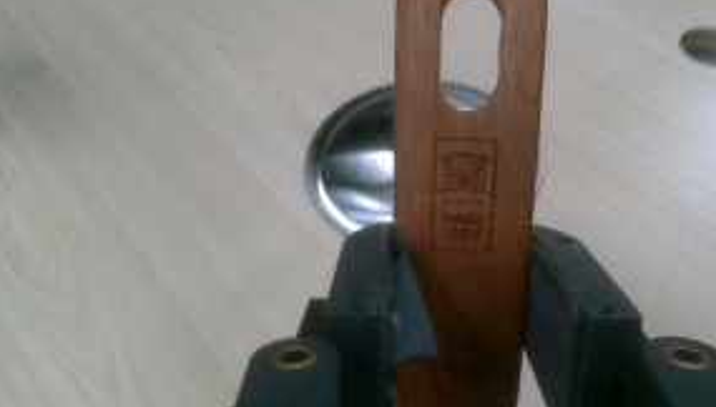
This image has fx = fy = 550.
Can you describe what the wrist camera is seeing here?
Dark gripper fingers are on either side of a flat wooden handle that has a slot near its top and a stamped mark. Behind it, a round shiny metal object sits on a pale wood-grain surface. Part of another dark, rounded thing shows at the right edge.
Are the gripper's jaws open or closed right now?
The jaws are closed around the wooden handle.
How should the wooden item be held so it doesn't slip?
Firmly, by its flat sides.
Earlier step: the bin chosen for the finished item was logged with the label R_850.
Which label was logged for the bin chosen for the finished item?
The bin was logged with the label R_850.
What's the depth to the wooden spatula located at (468, 182), in inches?
approx. 3.5 inches
